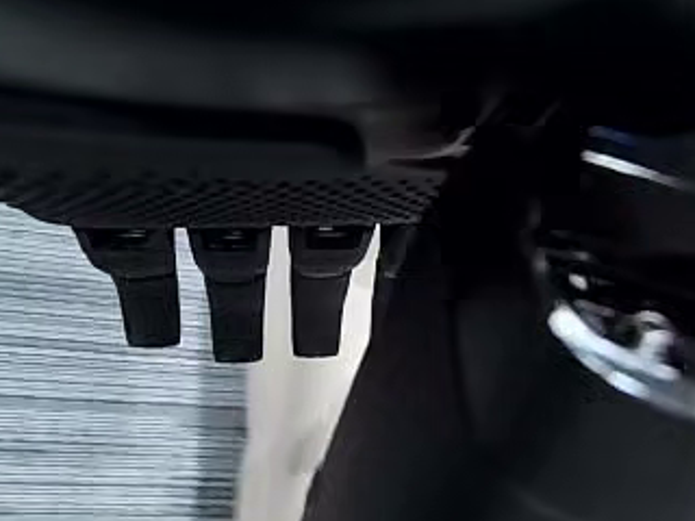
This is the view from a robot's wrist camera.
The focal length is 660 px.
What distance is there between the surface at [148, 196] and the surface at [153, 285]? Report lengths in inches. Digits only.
2.7

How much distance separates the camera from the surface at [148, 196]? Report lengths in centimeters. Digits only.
8.0

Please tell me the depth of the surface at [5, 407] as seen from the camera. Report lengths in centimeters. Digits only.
57.8

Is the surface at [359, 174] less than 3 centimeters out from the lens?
Nope.

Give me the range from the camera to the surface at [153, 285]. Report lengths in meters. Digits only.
0.143

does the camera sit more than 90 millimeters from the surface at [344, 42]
Nope.

